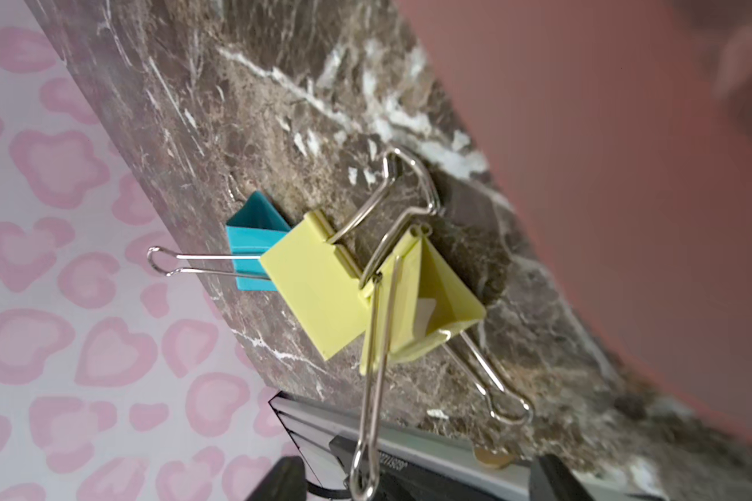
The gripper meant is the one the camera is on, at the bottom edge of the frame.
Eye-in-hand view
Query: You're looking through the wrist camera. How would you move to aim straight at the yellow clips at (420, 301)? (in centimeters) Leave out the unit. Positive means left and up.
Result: [-0.2, +3.0]
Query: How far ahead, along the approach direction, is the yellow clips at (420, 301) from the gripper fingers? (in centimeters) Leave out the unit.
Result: 2.8
